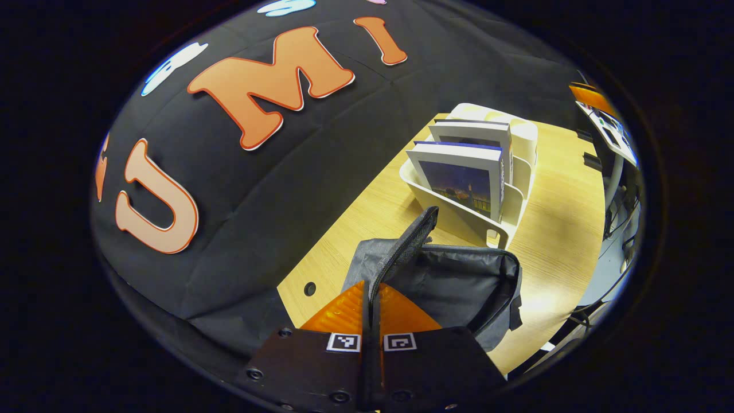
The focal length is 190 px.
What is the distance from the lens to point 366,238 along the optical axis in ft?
1.815

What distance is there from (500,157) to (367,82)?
1.606 ft

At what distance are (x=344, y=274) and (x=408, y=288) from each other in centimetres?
22.3

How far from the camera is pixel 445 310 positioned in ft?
0.940

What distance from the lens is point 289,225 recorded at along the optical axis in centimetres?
53.8

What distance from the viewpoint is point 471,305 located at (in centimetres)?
26.6

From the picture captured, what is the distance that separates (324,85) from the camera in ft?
1.239

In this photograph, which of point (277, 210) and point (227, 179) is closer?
point (227, 179)

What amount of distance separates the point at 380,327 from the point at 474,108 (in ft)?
2.007

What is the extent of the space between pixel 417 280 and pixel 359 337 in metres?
0.332

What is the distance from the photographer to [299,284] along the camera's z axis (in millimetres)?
575

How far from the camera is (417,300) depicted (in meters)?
0.327

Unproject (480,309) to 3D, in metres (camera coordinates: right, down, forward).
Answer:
(0.221, 0.218, 0.251)

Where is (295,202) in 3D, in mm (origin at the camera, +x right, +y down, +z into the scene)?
(-210, -26, 512)

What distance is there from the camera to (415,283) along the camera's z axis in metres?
0.353

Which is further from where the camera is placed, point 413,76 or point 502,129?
point 413,76

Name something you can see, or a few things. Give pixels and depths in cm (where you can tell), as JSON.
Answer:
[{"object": "light wooden table", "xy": [562, 229]}, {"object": "grey schoolbag", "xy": [459, 284]}, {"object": "white bookshelf", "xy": [519, 172], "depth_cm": 30.2}]

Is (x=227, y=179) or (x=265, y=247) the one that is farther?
(x=265, y=247)
